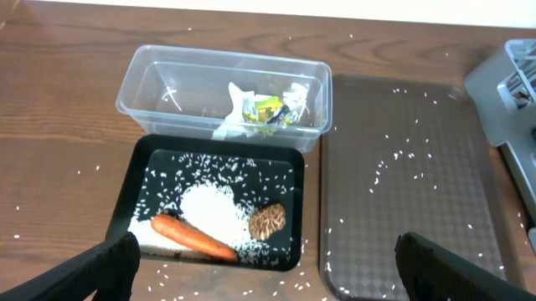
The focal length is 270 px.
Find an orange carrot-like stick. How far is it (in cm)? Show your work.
Location: (166, 225)
Edge pixels: (153, 219), (236, 261)
Size in the image = sqrt((236 - 153)^2 + (261 - 219)^2) = 93 px
Real size ≈ 13.5 cm
Depth = focal length * real size / size in the image = 270 * 13.5 / 93 = 39.2 cm
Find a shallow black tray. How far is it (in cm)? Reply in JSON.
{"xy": [155, 145], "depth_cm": 45.8}
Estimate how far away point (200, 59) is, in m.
0.456
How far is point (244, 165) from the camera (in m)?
0.464
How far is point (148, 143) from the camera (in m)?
0.447
